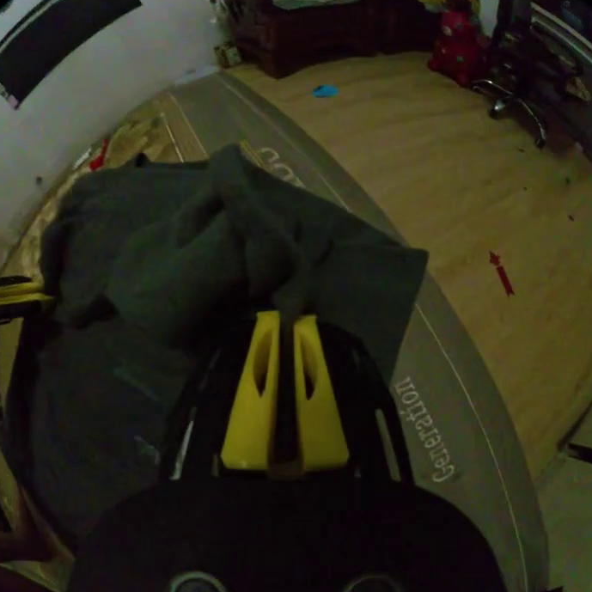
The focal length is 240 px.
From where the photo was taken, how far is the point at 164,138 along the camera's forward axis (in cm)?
35.6

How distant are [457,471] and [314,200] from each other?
0.34 m

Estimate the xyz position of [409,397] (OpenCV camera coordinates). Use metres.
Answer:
(0.112, 0.097, 0.207)

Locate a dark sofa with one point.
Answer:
(309,0)

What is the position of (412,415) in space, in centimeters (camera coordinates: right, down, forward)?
(11.6, 11.4, 20.1)

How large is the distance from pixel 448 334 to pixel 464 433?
109mm

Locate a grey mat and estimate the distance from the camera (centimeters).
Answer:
(447, 412), 20.0 centimeters

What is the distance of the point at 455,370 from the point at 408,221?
0.69 m

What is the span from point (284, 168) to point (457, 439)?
0.39 metres

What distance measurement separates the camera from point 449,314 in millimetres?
235

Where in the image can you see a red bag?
[457, 43]

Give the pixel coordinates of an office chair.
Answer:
(520, 69)

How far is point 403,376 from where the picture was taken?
8.44 inches

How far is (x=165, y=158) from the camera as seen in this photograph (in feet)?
1.10

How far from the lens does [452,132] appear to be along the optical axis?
0.90 meters

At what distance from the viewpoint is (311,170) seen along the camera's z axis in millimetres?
305

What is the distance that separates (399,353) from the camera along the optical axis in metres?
0.22

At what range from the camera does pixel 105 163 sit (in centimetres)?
36.9
